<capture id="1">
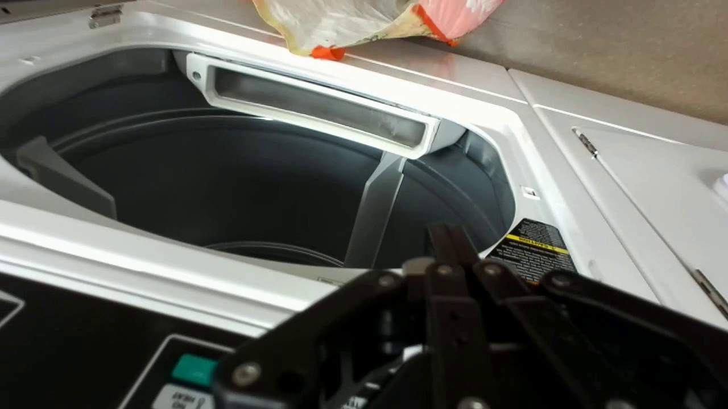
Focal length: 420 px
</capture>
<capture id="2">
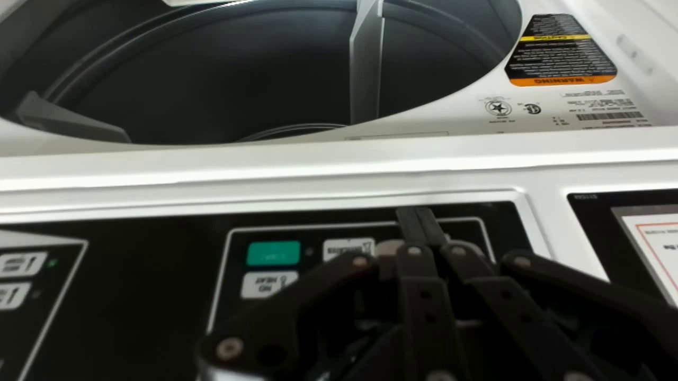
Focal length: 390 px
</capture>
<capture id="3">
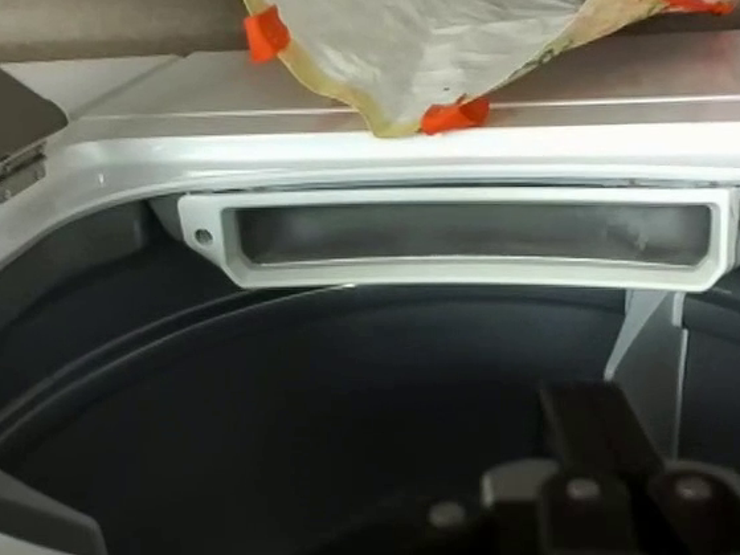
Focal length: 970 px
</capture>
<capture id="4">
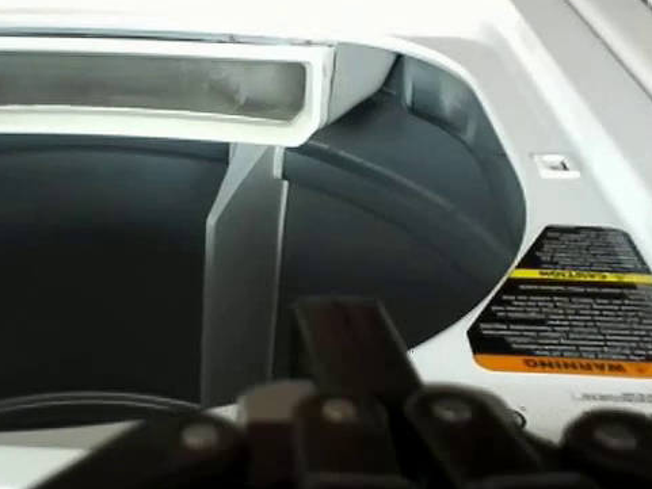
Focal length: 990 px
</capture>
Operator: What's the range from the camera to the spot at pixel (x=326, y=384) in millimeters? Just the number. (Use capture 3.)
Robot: 861
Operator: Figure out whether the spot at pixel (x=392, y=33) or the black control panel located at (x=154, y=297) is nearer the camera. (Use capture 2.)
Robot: black control panel located at (x=154, y=297)
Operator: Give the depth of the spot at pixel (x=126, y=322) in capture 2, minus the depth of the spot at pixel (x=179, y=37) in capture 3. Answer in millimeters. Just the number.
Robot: -929
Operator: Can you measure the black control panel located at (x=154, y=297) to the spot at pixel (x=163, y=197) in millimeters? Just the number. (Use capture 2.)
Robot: 57
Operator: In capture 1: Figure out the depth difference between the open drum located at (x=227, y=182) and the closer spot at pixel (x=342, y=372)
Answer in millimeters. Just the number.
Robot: 713
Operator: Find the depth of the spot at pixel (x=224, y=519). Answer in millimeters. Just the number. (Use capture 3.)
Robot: 850
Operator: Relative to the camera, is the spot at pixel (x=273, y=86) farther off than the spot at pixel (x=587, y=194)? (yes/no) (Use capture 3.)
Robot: yes
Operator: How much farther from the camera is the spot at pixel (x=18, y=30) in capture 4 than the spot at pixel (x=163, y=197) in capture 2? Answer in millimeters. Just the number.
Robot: 467
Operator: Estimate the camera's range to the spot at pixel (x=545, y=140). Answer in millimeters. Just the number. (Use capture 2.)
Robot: 219
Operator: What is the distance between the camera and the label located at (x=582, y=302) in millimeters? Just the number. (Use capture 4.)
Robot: 420
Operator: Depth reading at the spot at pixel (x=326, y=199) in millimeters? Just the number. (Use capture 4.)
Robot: 856
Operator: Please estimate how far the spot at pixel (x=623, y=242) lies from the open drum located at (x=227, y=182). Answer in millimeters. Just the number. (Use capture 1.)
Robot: 672
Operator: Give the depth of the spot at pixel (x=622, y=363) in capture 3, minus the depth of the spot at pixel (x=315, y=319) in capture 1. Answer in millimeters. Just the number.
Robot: 717
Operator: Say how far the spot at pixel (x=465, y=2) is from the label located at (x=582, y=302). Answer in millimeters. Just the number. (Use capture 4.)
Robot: 345
